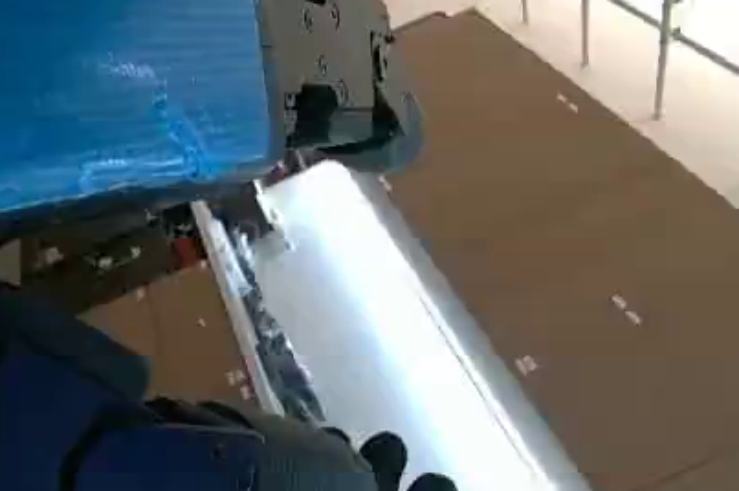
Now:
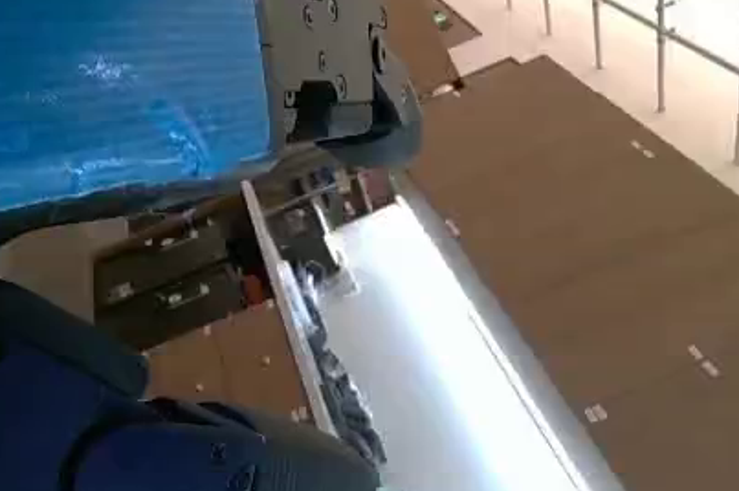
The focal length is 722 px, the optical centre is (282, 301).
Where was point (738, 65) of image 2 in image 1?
[658, 18]
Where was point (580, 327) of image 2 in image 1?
[510, 280]
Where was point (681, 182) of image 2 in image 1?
[605, 135]
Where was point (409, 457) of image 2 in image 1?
[346, 411]
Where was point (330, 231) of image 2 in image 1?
[263, 191]
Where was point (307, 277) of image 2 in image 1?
[240, 237]
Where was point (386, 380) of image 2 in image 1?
[322, 338]
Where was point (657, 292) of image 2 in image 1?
[583, 244]
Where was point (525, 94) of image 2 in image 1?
[456, 49]
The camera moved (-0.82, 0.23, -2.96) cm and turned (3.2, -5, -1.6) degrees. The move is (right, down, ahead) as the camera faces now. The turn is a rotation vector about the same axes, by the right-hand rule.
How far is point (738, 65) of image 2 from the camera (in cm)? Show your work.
In image 1: (658, 18)
Lens distortion: small
Corrected for the turn = (658, 18) rotated by (-3.2, 5, 1.6) degrees = (741, 62)
Parallax in x = 741 - 738 = 3 px, too small to triangulate
Estimated depth ≈ 304.7 cm
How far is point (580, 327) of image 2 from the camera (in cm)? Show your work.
In image 1: (510, 280)
Lens distortion: small
Corrected for the turn = (510, 280) rotated by (-3.2, 5, 1.6) degrees = (581, 328)
Parallax in x = 581 - 580 = 1 px, too small to triangulate
Estimated depth ≈ 220.9 cm
